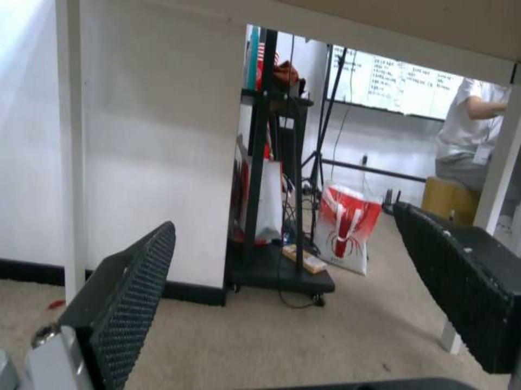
Prompt: Please work out how wide the bag at pixel (348,213) is.
[1] 0.12 m
[2] 0.26 m
Response: 2

Prompt: distance from camera to the bag at pixel (348,213)?
[1] 1.31 m
[2] 2.34 m
[3] 0.41 m
[4] 0.73 m
Response: 1

